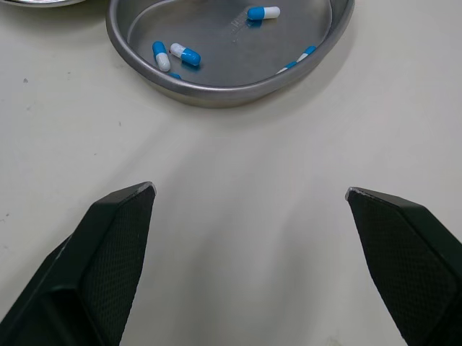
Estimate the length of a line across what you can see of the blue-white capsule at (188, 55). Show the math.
True span ≈ 2.0 cm
Edge pixels: (170, 47), (200, 61)
Span in the image = √((200 - 170)² + (61 - 47)²) = 33 px
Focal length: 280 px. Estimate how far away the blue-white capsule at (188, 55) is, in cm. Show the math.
Distance = focal length × true span / span in the image = 280 × 2.0 / 33 = 17.0 cm
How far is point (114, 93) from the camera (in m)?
0.158
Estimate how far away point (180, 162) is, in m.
0.148
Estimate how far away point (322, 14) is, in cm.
20.2
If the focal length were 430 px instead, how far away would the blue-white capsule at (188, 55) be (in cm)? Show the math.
Distance = focal length × true span / span in the image = 430 × 2.0 / 33 = 26.1 cm
